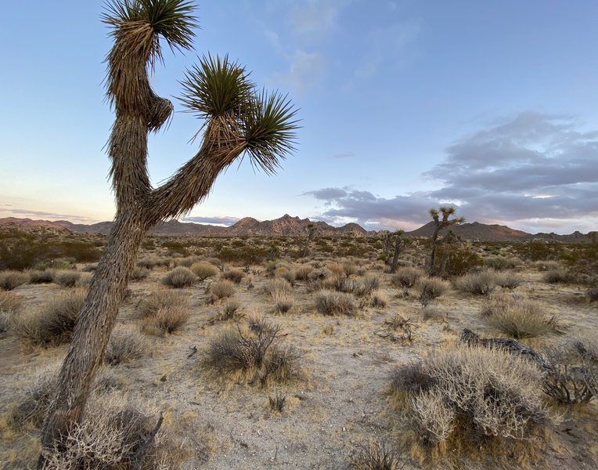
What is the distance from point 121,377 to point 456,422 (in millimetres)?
4806

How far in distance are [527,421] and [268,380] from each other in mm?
3280

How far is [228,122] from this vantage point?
3.53 metres

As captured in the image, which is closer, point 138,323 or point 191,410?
point 191,410

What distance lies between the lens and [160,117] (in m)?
3.50

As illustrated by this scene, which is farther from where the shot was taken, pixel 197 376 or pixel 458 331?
pixel 458 331

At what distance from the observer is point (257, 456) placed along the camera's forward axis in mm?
3236

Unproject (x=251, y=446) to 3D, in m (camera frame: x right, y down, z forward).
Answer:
(-0.54, 2.40, 3.38)

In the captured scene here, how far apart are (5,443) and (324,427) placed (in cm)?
353

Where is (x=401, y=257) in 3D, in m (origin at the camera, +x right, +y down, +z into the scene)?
(8.95, 1.95, 26.00)

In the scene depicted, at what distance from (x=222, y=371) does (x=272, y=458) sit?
198 centimetres

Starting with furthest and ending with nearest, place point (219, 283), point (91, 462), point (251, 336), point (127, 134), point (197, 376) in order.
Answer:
point (219, 283), point (251, 336), point (197, 376), point (127, 134), point (91, 462)

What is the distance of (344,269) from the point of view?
52.6 feet

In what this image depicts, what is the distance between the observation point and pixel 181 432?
139 inches

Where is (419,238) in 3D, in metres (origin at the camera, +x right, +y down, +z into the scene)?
(25.01, 0.73, 61.41)

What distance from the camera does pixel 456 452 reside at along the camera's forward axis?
10.2ft

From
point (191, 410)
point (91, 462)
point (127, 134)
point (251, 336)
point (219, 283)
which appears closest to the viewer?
point (91, 462)

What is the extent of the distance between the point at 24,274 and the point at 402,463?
586 inches

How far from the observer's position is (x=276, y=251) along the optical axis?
24391 mm

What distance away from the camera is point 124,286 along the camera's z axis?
3068mm

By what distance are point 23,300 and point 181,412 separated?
8440mm

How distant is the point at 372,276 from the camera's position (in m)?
12.3

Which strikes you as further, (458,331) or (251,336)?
(458,331)
